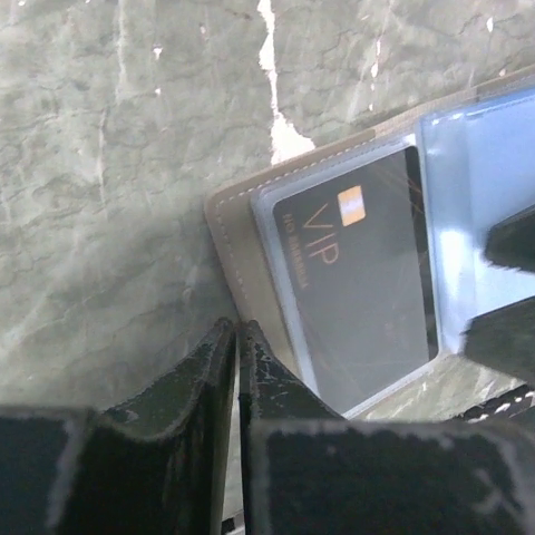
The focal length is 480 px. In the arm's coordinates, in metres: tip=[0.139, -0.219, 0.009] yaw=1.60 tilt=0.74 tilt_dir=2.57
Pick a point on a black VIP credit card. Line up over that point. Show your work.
Black VIP credit card: at (348, 223)
Where the gripper would land: (231, 321)
Gap right in the picture: about 0.037 m
Gap up in the picture: about 0.030 m
Picture right, in the arm's axes = (cos(yaw), sin(yaw)) = (cos(1.60), sin(1.60)) = (-0.029, 1.000)
Picture up, in the arm's axes = (-sin(yaw), cos(yaw)) = (-1.000, -0.029)
Move = gap right * picture right + gap up * picture up = 0.037 * (-0.029, 1.000) + 0.030 * (-1.000, -0.029) = (-0.031, 0.036) m
New position = tip + move = (0.139, -0.219) + (-0.031, 0.036) = (0.108, -0.183) m
Length of the move = sqrt((-0.031)^2 + 0.036^2) = 0.048 m
Already lined up (within 0.02 m)? 0.048 >= 0.02, so no
